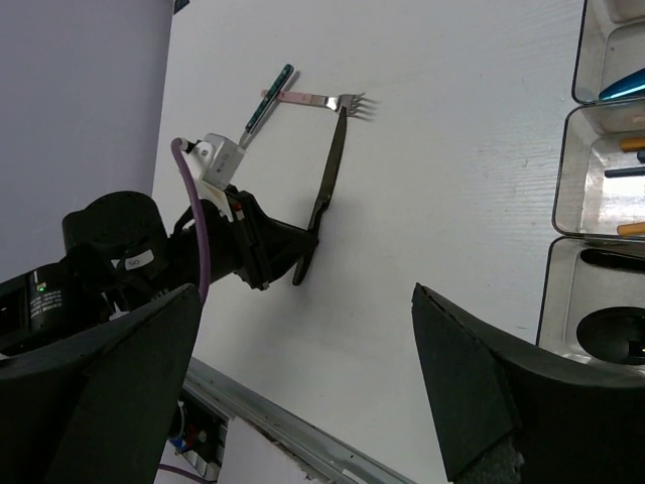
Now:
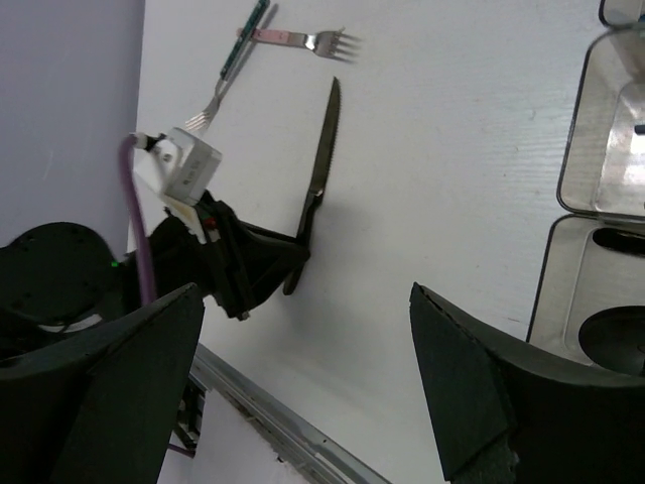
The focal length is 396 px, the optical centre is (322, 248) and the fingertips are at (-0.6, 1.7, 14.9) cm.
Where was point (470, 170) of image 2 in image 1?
[476, 207]
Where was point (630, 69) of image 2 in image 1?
[597, 130]
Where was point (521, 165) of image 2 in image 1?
[519, 202]
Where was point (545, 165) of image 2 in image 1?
[539, 202]
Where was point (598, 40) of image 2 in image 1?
[573, 111]
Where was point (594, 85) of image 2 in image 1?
[572, 141]
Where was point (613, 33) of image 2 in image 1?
[583, 107]
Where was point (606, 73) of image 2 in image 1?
[579, 132]
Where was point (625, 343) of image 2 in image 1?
[614, 336]
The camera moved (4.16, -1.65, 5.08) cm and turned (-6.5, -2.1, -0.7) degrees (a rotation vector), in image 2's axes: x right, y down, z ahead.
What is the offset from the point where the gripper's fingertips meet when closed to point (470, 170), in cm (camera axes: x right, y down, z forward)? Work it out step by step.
Match in image 1: (476, 207)
Lens distortion: small
With the camera's turn undone = (476, 207) rotated by (6.5, 2.1, 0.7) degrees = (497, 162)
Shift in x = 497 - 470 = 27 px
Pixels from centre = 497 - 322 = 175 px
Depth = (focal length * move right - pixels from centre * move ahead) / shift = (396 * 4.16 - 175 * 5.08) / 27 = (1647.36 - 889) / 27 = 758.36 / 27 = 28.1 cm
Right of the camera = (x - centre x) * depth / focal length = (470 - 322) * 28.1 / 396 = 10.5 cm
Down from the camera = (y - centre y) * depth / focal length = (170 - 248) * 28.1 / 396 = -5.5 cm
Offset = (right, down, depth) - fingertips = (10.5, -5.5, 28.1) - (-0.6, 1.7, 14.9) = (11.1, -7.2, 13.2) cm
Between the fingers? no
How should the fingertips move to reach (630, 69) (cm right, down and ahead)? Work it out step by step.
Match in image 1: (597, 130)
Lens distortion: small
With the camera's turn undone = (597, 130) rotated by (6.5, 2.1, 0.7) degrees = (633, 79)
Shift in y = 79 - 69 = 10 px
Pixels from centre = 79 - 248 = -169 px
Depth = (focal length * move down - pixels from centre * move ahead) / shift = (396 * (-1.65) - (-169) * 5.08) / 10 = (-653.4 - (-858.52)) / 10 = 205.12 / 10 = 20.5 cm
Right of the camera ~ 16.1 cm
Down from the camera ~ -9.4 cm
Offset = (right, down, depth) - fingertips = (16.1, -9.4, 20.5) - (-0.6, 1.7, 14.9) = (16.7, -11.1, 5.6) cm
Between the fingers? no
